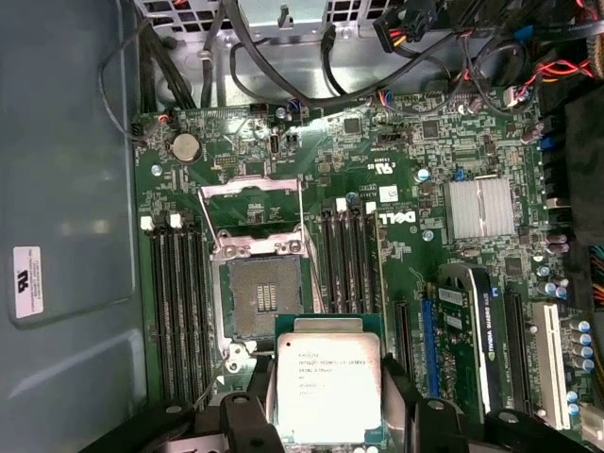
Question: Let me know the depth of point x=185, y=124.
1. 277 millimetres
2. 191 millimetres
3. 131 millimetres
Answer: 1

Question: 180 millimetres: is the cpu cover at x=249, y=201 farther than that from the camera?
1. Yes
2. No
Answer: 1

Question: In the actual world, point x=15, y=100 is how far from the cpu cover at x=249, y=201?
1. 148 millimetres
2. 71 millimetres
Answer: 1

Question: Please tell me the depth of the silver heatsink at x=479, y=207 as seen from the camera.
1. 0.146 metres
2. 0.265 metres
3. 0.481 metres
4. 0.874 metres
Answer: 2

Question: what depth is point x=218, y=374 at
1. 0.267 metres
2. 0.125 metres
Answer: 1

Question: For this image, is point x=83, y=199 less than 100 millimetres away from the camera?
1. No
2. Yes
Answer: 1

